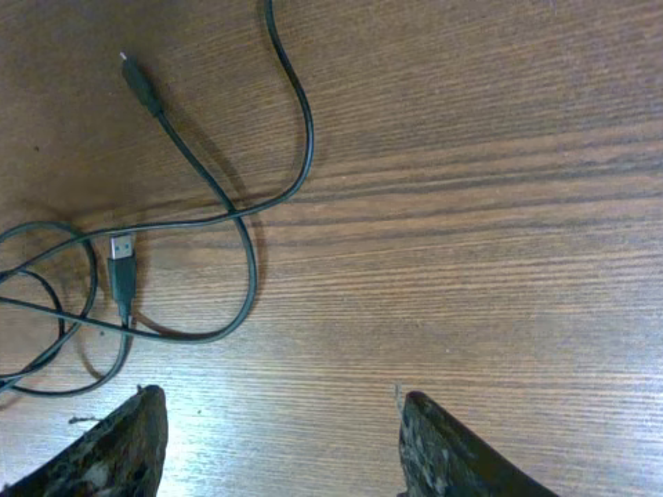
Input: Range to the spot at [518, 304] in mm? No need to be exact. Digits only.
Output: 198
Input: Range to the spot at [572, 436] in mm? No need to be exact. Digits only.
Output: 198
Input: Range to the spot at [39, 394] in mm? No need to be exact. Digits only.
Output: 296
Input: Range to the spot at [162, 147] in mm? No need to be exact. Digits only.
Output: 241
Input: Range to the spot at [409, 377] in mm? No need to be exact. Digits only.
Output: 216
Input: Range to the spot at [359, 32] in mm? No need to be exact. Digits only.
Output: 202
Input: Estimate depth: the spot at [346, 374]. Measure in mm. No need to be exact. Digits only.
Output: 225
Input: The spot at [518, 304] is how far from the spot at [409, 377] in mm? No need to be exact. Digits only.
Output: 59
